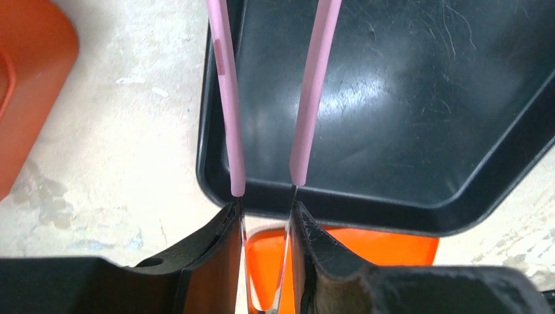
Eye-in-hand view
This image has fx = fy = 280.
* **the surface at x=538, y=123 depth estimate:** 0.198 m
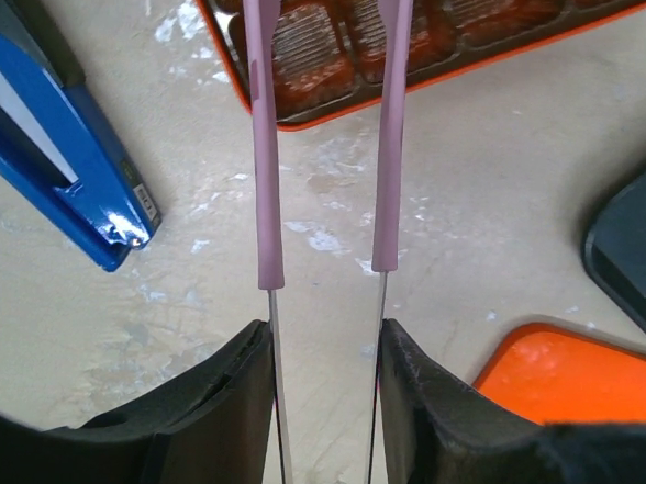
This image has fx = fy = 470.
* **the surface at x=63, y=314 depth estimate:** 0.312 m
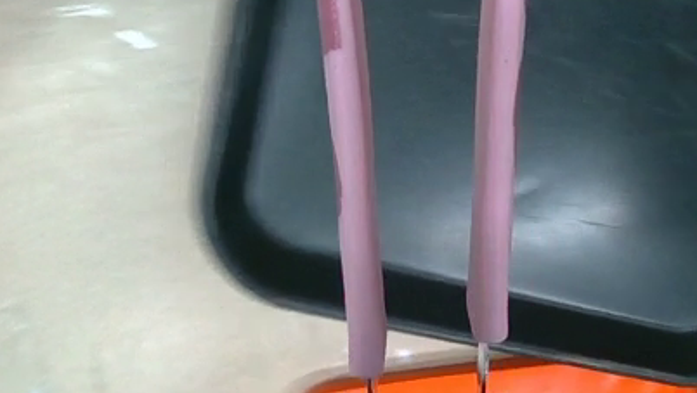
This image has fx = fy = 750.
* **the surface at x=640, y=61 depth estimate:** 0.273 m
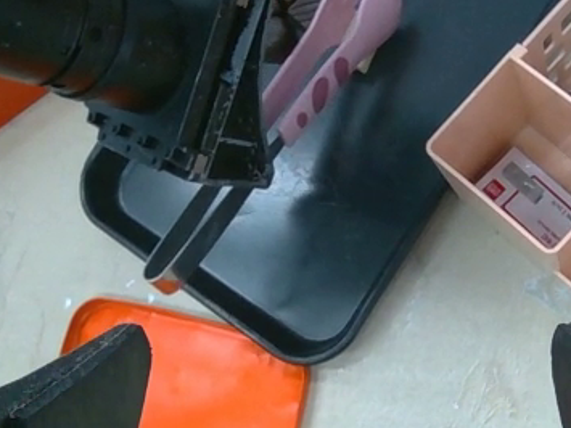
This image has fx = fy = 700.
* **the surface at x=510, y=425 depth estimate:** 0.376 m
